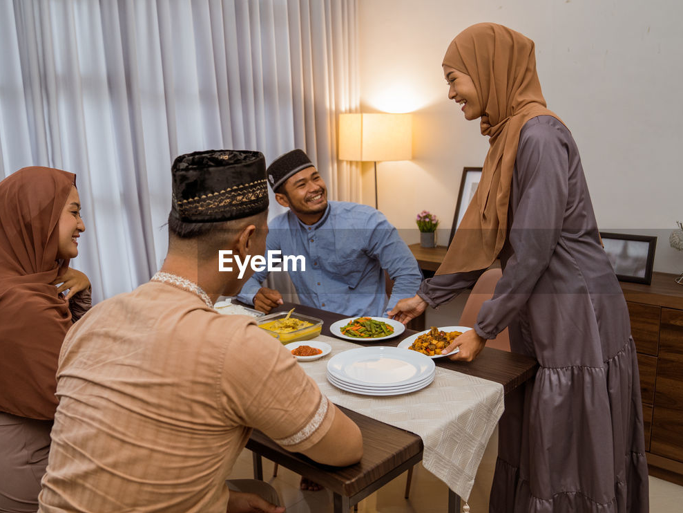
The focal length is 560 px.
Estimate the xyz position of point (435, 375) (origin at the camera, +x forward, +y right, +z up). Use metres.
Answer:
(1.59, 0.26, -0.33)

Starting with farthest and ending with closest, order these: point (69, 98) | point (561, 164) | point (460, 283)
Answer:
1. point (69, 98)
2. point (460, 283)
3. point (561, 164)

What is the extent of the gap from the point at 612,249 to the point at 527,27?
1.36 metres

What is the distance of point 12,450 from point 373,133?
287cm

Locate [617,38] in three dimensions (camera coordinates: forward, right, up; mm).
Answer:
(2909, 1400, 1107)

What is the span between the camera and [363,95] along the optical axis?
4.22m

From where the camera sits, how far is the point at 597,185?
3.09m

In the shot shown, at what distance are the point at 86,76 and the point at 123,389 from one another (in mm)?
2360

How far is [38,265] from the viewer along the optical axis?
5.64 ft

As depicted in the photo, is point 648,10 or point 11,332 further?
point 648,10

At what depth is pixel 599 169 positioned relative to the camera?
307cm

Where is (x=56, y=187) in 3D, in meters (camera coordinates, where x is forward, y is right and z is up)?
(1.74, -0.89, 0.22)

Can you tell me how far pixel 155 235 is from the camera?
314 centimetres

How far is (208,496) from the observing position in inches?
38.8

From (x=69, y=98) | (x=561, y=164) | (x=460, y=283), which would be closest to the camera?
(x=561, y=164)

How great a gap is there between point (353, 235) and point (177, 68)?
143 centimetres

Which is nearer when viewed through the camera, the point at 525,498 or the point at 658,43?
the point at 525,498

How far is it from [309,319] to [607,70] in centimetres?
214

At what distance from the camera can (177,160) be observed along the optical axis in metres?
1.08

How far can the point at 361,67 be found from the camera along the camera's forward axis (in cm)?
421

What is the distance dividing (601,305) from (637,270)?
1.19m

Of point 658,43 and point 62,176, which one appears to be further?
point 658,43

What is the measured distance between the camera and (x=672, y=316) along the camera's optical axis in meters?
2.44
